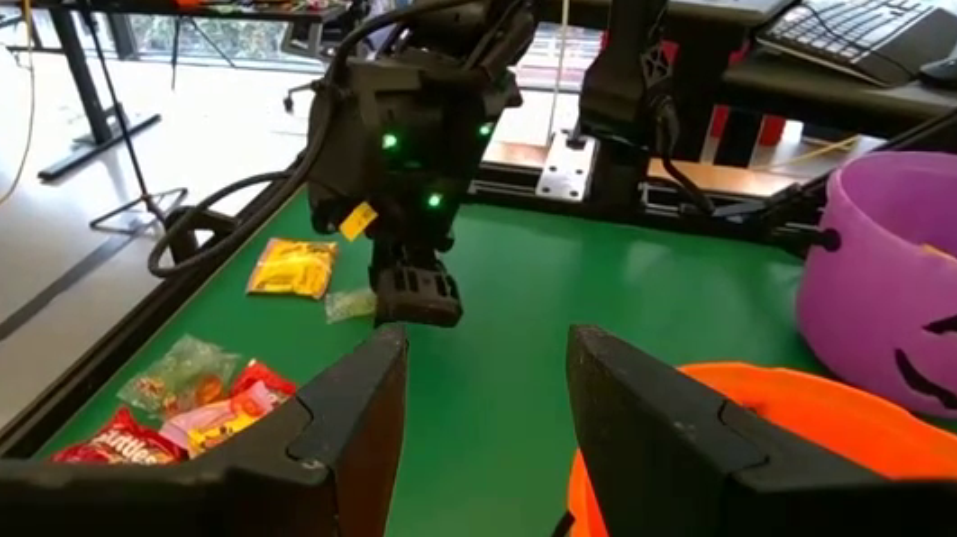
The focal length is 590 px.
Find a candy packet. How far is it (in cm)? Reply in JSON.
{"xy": [181, 382], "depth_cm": 42.7}
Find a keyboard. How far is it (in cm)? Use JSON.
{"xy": [873, 35], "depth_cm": 83.8}
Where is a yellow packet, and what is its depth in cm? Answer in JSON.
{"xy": [292, 269], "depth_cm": 54.2}
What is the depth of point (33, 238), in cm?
219.0
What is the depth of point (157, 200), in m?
2.409
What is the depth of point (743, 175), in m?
0.663
